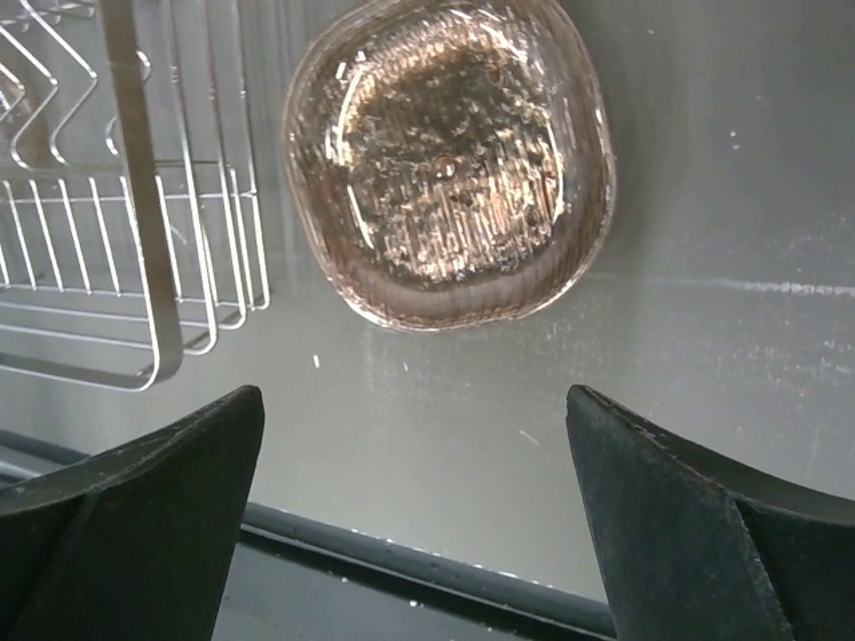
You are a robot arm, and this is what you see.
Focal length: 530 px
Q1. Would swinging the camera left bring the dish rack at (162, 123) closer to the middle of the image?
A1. yes

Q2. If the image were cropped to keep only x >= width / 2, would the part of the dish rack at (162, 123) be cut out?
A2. yes

